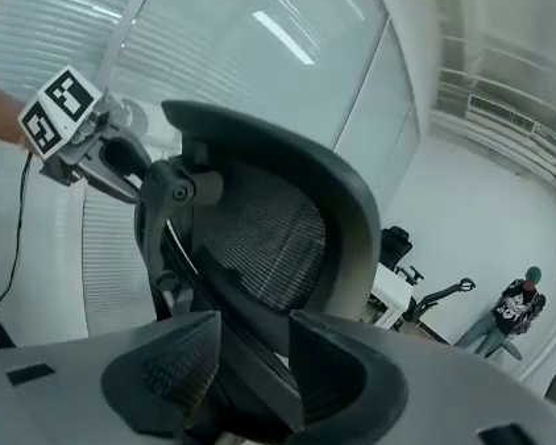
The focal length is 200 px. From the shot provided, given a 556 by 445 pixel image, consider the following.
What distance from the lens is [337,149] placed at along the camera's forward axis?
1.161 metres

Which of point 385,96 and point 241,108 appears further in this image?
point 385,96

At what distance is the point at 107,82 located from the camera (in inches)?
13.72

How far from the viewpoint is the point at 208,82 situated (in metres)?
0.535

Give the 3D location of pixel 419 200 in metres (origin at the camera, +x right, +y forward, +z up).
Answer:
(2.057, 2.591, 0.294)

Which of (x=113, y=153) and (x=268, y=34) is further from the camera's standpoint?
(x=268, y=34)

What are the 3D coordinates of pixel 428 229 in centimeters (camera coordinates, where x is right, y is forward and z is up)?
(214.8, 251.3, -12.0)

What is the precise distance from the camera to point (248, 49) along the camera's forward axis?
54.3 centimetres

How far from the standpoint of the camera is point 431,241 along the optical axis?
2.482 m

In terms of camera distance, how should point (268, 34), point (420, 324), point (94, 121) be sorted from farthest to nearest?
point (420, 324) → point (268, 34) → point (94, 121)

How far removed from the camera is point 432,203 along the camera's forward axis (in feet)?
8.161

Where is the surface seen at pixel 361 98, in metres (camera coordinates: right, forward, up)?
(0.525, 1.056, 0.750)

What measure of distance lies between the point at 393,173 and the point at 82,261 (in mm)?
2717

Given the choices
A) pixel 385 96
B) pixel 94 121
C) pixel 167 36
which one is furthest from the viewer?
pixel 385 96

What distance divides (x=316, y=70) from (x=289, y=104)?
0.225 meters

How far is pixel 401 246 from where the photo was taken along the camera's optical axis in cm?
246.4

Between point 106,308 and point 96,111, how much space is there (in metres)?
0.877

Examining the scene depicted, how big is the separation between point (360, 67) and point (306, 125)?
1.721 ft

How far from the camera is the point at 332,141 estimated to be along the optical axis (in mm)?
1114

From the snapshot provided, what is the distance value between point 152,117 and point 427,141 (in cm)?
341.5

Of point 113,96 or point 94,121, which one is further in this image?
point 113,96

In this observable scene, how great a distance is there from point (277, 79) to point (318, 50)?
269 mm

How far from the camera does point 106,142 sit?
0.664ft
